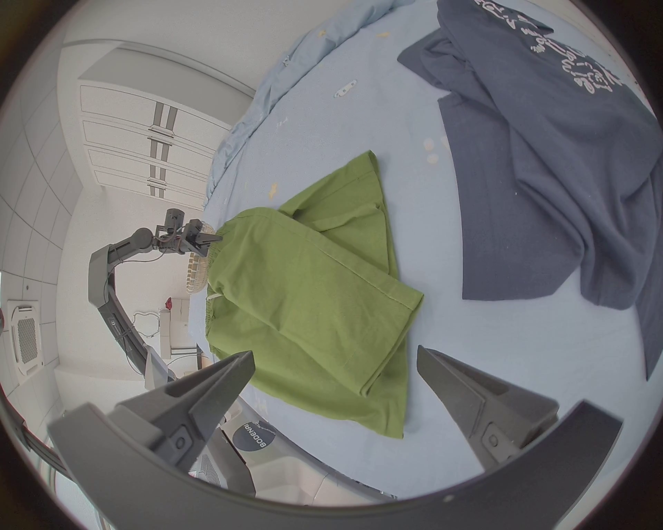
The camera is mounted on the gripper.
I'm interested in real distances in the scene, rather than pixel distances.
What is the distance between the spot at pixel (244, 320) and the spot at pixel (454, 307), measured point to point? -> 31.5 cm.
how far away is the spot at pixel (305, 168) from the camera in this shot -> 26.3 cm.
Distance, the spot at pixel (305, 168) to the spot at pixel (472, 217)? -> 24.4 cm.
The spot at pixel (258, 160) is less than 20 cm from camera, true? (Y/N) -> N.
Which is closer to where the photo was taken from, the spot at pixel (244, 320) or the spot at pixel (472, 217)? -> The spot at pixel (472, 217).
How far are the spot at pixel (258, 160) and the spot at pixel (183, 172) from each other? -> 171.1 cm.
